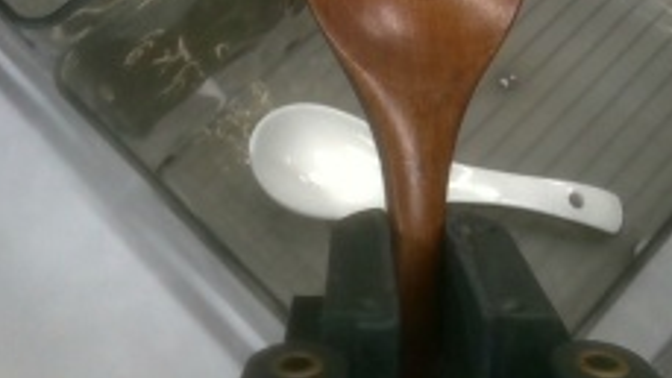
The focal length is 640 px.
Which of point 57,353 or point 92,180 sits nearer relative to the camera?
point 57,353

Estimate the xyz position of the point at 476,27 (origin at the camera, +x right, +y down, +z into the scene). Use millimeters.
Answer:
(19, -22, 86)

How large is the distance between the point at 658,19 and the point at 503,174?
0.348ft

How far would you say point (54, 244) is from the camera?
0.804ft

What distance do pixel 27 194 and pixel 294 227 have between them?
10.7 cm

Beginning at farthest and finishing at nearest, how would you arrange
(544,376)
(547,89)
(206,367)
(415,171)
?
(547,89)
(206,367)
(415,171)
(544,376)

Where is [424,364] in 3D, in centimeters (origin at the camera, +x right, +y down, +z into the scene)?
(1.3, 2.5, 9.0)

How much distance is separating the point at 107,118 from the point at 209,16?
0.06m

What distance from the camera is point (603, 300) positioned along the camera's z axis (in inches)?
8.66

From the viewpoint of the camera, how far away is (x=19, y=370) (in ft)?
0.75

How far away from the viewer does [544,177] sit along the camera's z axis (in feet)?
0.79

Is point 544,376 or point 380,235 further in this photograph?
point 380,235

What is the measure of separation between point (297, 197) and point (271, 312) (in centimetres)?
4.2

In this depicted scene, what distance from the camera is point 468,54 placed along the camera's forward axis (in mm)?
86

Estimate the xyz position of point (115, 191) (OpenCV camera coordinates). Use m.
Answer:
(-0.085, 0.001, 0.251)

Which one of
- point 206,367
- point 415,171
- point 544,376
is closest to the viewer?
point 544,376

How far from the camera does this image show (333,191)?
0.23 meters

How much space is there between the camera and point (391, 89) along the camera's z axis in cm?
8.6

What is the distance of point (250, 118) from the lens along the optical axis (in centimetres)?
25.8

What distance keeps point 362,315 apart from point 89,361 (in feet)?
0.61

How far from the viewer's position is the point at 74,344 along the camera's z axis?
230 millimetres

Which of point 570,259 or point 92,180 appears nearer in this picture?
point 570,259

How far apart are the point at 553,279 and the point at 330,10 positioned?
0.17 meters
